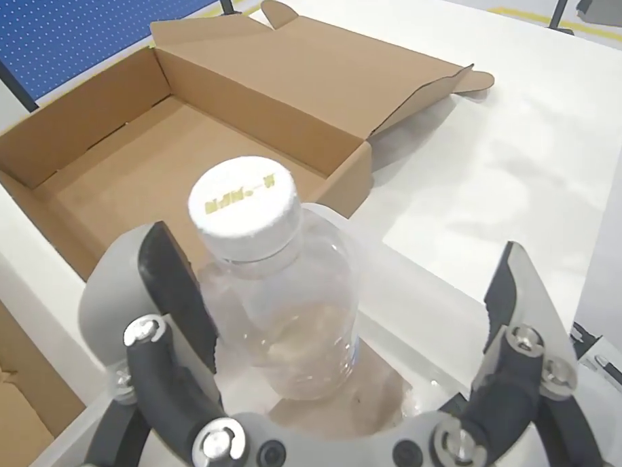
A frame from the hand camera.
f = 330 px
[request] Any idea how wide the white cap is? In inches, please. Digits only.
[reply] 1.3
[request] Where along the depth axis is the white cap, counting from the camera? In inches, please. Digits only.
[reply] 4.0
